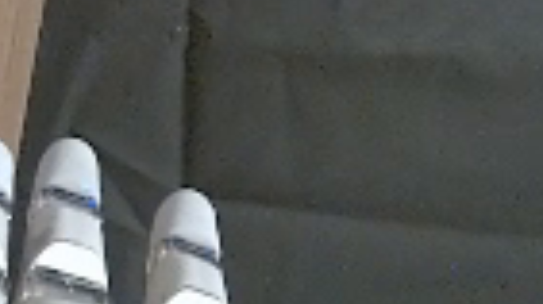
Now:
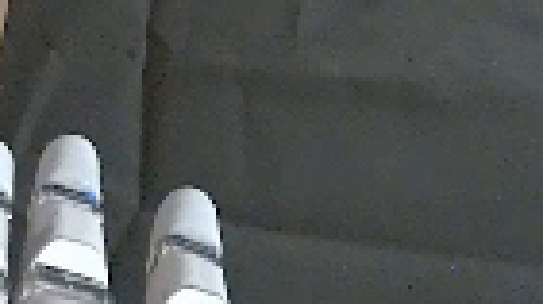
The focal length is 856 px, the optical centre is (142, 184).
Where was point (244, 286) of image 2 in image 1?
[290, 270]
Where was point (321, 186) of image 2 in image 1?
[368, 166]
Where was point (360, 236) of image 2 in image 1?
[408, 216]
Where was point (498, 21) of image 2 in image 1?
out of view
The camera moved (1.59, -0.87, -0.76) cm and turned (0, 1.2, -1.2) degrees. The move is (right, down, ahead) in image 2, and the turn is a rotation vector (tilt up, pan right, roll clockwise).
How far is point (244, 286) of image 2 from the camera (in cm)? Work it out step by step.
Same point in image 1: (290, 270)
Lens distortion: small, but non-square pixels can throw off triangulation
Depth ~ 54.9 cm
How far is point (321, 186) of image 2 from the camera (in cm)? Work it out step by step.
Same point in image 1: (368, 166)
Lens distortion: small
Corrected for the turn = (368, 166) rotated by (0, -1.2, 1.2) degrees = (349, 171)
Parallax in x = 349 - 321 = 28 px
Pixels from centre = 349 - 142 = 207 px
Depth = (focal length * move right - pixels from centre * move ahead) / parallax = (856 * 1.59 - 207 * (-0.76)) / 28 = (1361.04 - (-157.32)) / 28 = 1518.36 / 28 = 54.2 cm
